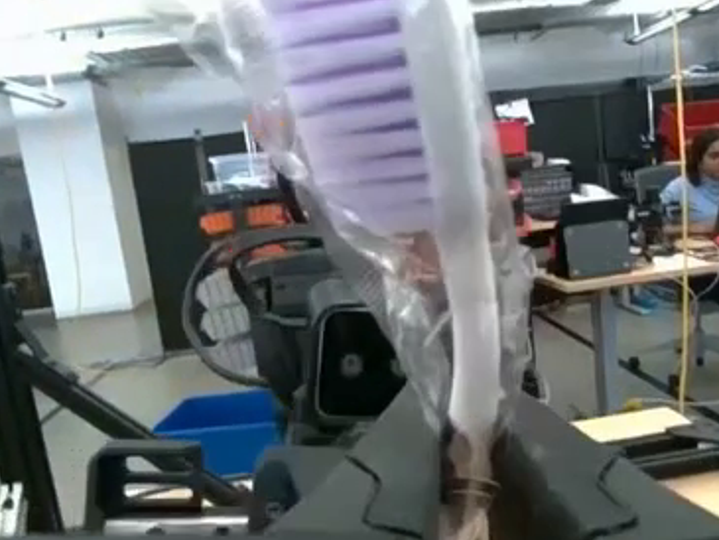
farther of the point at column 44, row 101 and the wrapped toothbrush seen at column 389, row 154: The point at column 44, row 101.
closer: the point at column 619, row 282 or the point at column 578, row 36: The point at column 619, row 282.
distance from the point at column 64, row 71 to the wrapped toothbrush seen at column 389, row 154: 5.36 m.
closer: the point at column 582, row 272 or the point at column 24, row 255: The point at column 582, row 272.
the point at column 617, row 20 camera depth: 4.82 m.
